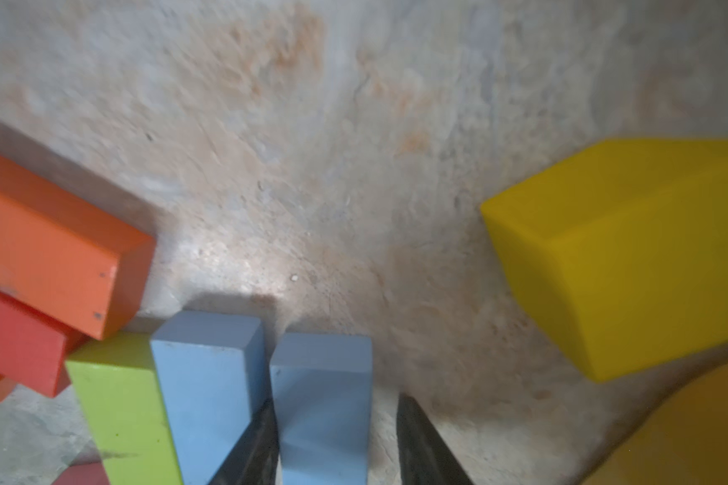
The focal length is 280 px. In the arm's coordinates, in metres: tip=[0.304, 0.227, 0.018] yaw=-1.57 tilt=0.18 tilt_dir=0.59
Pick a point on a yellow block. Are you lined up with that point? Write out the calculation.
Yellow block: pixel (622, 253)
Spot straight below the gripper: (341, 407)
Gap right in the picture ≈ 0.047 m
Gap up in the picture ≈ 0.063 m
Picture right, in the arm's axes = (cos(yaw), sin(yaw)) = (cos(-1.57), sin(-1.57)) = (0.001, -1.000)
Picture up, in the arm's axes = (-sin(yaw), cos(yaw)) = (1.000, 0.001)
Move = gap right × picture right + gap up × picture up = 0.047 × (0.001, -1.000) + 0.063 × (1.000, 0.001) = (0.063, -0.047) m
Target = tip + move = (0.304, 0.227) + (0.063, -0.047) = (0.367, 0.180) m
Distance to move = √(0.063² + (-0.047)²) = 0.079 m
Lined up (within 0.02 m)? 0.079 ≥ 0.02, so no
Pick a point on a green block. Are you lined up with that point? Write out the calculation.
Green block: pixel (122, 409)
Spot straight below the gripper: (341, 407)
Gap right in the picture ≈ -0.072 m
Gap up in the picture ≈ 0.001 m
Picture right, in the arm's axes = (cos(yaw), sin(yaw)) = (cos(-1.57), sin(-1.57)) = (0.001, -1.000)
Picture up, in the arm's axes = (-sin(yaw), cos(yaw)) = (1.000, 0.001)
Move = gap right × picture right + gap up × picture up = -0.072 × (0.001, -1.000) + 0.001 × (1.000, 0.001) = (0.001, 0.072) m
Target = tip + move = (0.304, 0.227) + (0.001, 0.072) = (0.305, 0.299) m
Distance to move = √(0.001² + 0.072²) = 0.072 m
Lined up (within 0.02 m)? 0.072 ≥ 0.02, so no
